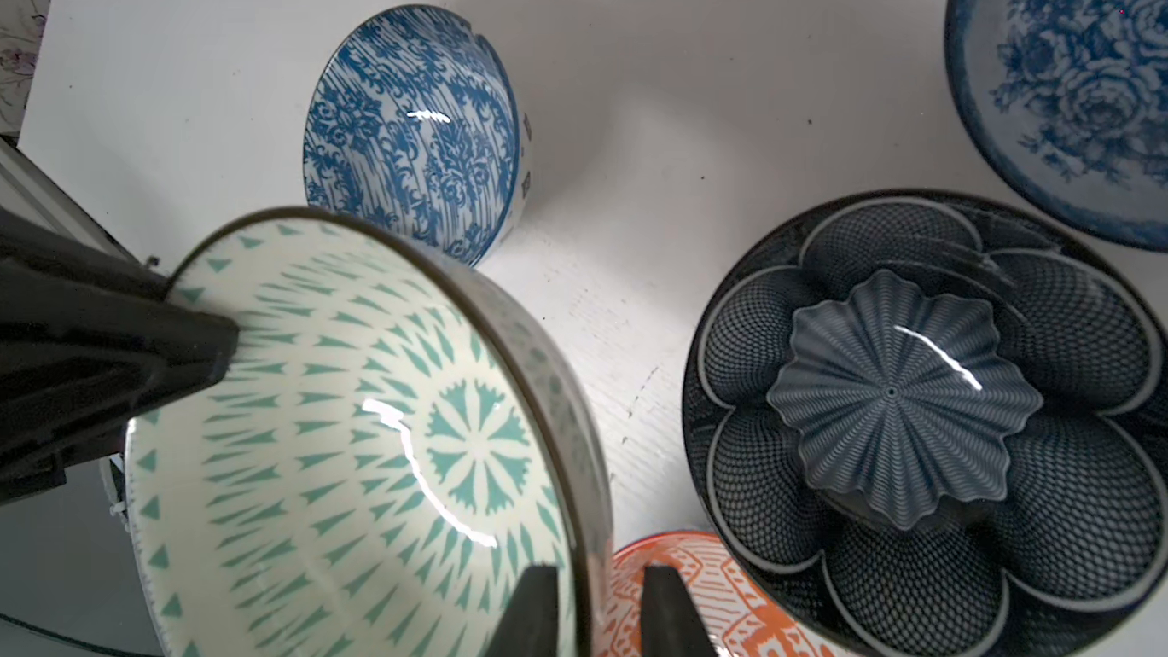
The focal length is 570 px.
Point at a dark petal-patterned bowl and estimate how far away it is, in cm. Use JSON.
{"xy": [944, 416], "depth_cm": 17.5}
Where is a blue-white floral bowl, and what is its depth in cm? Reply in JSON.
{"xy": [415, 129], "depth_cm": 29.6}
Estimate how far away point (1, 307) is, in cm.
9.1
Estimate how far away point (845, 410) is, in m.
0.186
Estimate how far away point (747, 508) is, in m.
0.167
